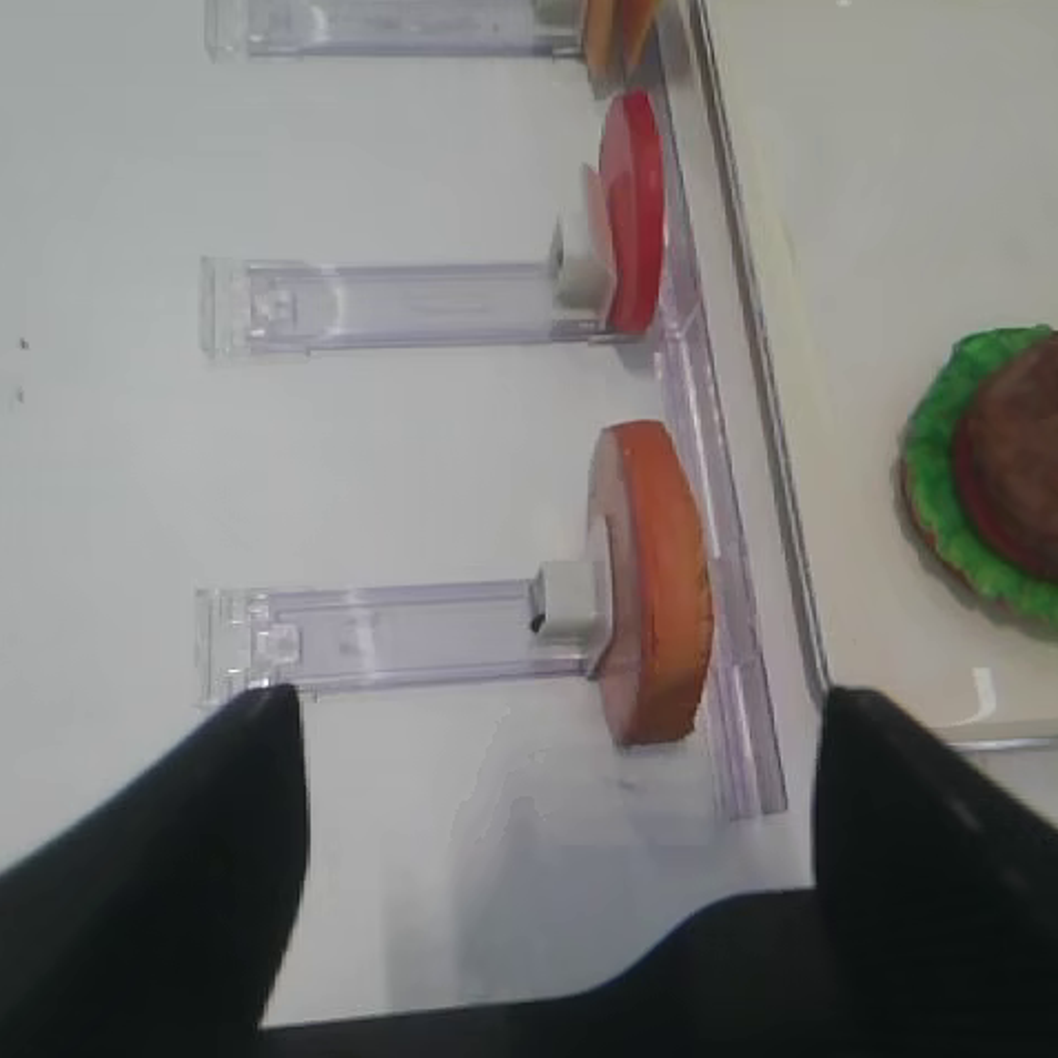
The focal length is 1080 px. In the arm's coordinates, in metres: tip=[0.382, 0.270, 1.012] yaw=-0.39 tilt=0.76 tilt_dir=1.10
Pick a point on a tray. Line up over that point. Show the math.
Tray: pixel (954, 165)
Going straight down, the gripper lands at: (495, 848)
Gap right in the image ≈ 0.187 m
Gap up in the image ≈ 0.270 m
Image right, in the arm's axes = (cos(yaw), sin(yaw)) = (cos(-0.39), sin(-0.39)) = (0.925, -0.380)
Image up, in the arm's axes = (-sin(yaw), cos(yaw)) = (0.380, 0.925)
Move = gap right × image right + gap up × image up = 0.187 × (0.925, -0.380) + 0.270 × (0.380, 0.925) = (0.276, 0.179) m
New position = tip + move = (0.382, 0.270) + (0.276, 0.179) = (0.658, 0.449) m
Distance to move = √(0.276² + 0.179²) = 0.329 m
Lined up before the move (within 0.02 m)? 0.329 ≥ 0.02, so no
